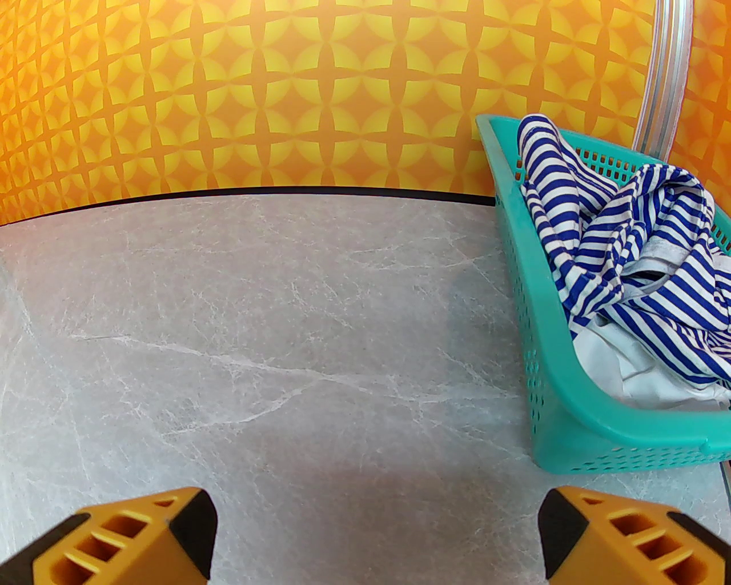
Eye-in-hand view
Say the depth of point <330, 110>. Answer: 36.9 centimetres
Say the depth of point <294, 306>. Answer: 27.4 centimetres
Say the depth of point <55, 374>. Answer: 21.3 centimetres
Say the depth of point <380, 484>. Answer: 17.8 centimetres
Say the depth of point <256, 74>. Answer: 34.0 centimetres
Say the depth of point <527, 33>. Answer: 28.8 centimetres
